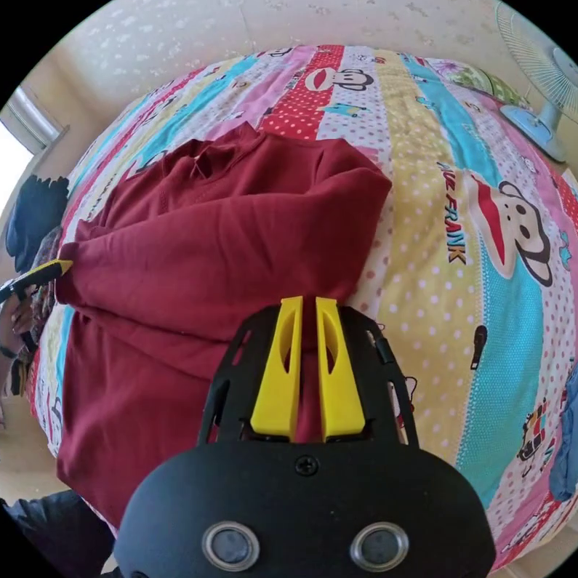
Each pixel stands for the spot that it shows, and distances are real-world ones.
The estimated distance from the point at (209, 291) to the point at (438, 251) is twenty-two centimetres.
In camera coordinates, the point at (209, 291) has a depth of seventeen centimetres.
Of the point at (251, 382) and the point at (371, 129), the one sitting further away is the point at (371, 129).
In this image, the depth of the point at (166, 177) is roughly twenty-six centimetres.
